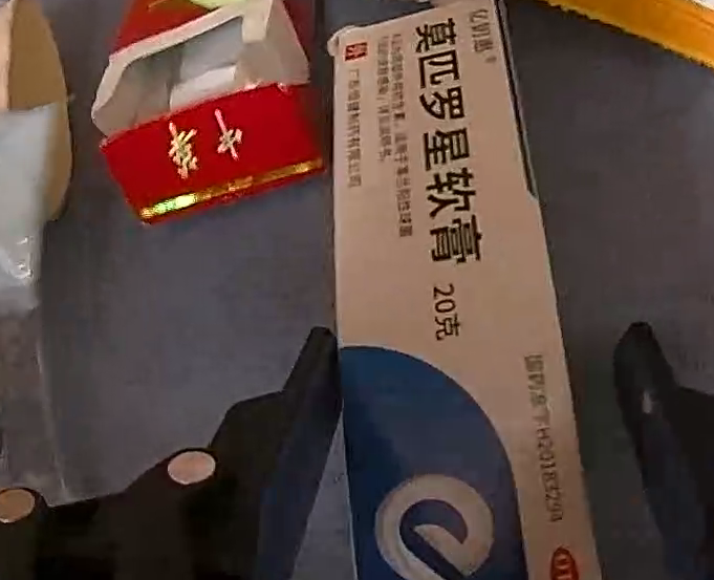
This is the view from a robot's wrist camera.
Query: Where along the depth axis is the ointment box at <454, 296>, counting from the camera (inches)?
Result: It's about 4.5 inches away.
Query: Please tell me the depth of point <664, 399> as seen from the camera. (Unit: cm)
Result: I'd say 8.9 centimeters.
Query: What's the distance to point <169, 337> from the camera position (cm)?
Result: Somewhere near 16.7 centimeters.
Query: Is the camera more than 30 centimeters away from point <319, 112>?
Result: no
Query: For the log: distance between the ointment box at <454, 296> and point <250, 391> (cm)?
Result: roughly 6.3 centimeters
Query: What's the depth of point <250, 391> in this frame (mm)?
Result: Looks like 153 millimeters.
